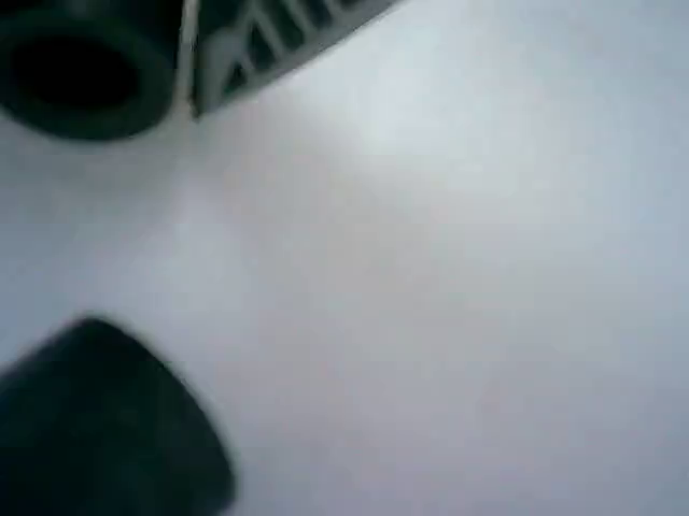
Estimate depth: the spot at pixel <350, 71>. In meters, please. ~0.107 m.
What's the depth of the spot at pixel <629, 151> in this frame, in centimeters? ~11.2 cm.
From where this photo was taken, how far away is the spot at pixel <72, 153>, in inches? ~4.7 in.
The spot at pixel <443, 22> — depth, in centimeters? ~10.1 cm.
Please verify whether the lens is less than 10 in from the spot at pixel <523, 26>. Yes.
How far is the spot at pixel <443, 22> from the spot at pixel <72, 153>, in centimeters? ~9.2 cm.
